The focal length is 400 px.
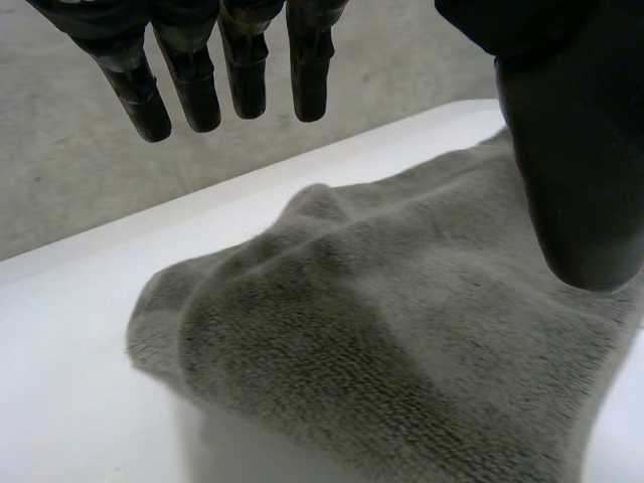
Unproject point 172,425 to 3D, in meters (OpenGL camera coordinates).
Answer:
(-0.080, -0.096, -0.210)

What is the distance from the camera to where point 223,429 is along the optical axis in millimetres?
200

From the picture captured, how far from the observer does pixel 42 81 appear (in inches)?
22.61

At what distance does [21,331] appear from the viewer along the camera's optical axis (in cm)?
34.9

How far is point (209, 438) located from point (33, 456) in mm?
102

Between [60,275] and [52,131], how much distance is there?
266mm

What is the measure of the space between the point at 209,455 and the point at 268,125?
651mm

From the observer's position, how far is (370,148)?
0.691 meters

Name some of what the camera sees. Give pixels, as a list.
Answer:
- towel (403, 333)

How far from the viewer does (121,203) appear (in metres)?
0.669

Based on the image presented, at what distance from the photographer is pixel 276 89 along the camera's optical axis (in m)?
0.736

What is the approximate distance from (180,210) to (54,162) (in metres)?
0.209

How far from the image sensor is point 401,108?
878 millimetres

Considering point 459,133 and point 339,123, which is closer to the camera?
point 459,133

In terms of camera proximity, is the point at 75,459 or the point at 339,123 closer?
the point at 75,459

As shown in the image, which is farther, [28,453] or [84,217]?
[84,217]

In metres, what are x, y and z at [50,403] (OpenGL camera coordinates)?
(-0.173, -0.100, -0.248)

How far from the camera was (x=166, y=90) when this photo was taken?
0.652 metres
